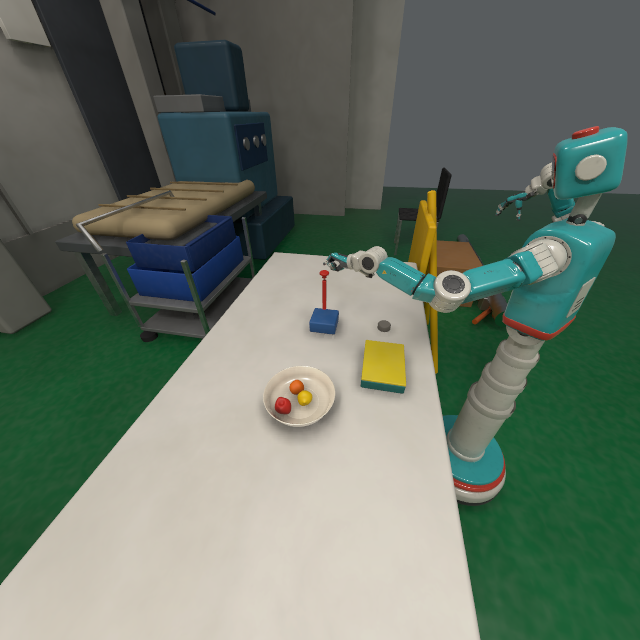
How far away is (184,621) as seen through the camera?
0.455 m

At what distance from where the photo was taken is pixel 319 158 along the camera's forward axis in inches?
168.73

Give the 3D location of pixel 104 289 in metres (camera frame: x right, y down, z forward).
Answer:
(-1.818, -0.257, 2.304)

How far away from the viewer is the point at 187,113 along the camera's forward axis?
262.3 cm

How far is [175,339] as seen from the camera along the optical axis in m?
2.186

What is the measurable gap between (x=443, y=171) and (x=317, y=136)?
6.892ft

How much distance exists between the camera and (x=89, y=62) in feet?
9.441

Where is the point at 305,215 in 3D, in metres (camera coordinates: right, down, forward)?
(-0.254, -1.833, 4.789)

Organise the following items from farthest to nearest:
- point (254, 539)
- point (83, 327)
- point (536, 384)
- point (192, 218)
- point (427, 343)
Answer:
point (83, 327) > point (192, 218) > point (536, 384) > point (427, 343) > point (254, 539)

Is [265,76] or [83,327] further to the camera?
[265,76]

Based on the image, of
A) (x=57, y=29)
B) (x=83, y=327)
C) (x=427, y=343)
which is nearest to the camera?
(x=427, y=343)

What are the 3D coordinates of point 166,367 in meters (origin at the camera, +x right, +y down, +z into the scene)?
(-1.093, 0.338, 1.945)

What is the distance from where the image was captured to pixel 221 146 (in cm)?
271.5

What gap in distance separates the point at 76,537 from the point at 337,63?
4923 millimetres

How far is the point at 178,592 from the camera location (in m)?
0.483

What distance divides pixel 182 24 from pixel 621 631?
21.048 feet

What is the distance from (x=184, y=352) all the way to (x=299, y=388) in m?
1.601

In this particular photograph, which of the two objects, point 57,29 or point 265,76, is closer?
point 57,29

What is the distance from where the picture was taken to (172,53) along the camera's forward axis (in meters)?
3.511

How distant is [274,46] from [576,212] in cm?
462.8

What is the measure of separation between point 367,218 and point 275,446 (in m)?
4.511

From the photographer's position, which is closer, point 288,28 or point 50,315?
point 50,315

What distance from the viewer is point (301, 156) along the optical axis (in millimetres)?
4320
